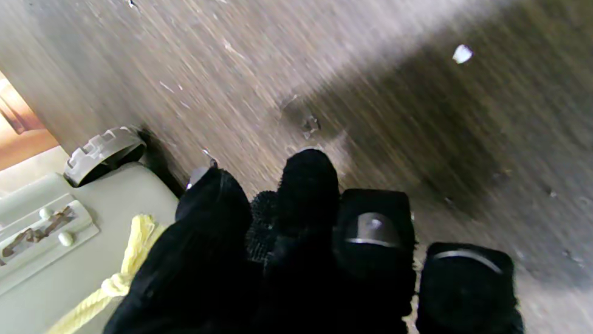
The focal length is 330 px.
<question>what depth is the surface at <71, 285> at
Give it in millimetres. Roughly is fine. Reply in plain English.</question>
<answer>165 millimeters from the camera.</answer>
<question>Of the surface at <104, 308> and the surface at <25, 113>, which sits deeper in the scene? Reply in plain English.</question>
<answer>The surface at <25, 113>, by depth.</answer>
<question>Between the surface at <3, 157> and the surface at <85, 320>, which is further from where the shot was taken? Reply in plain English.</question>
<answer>The surface at <3, 157>, by depth.</answer>
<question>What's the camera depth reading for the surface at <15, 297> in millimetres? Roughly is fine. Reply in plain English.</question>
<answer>It's about 153 millimeters away.</answer>
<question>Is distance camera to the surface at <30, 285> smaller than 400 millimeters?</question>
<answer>Yes.</answer>
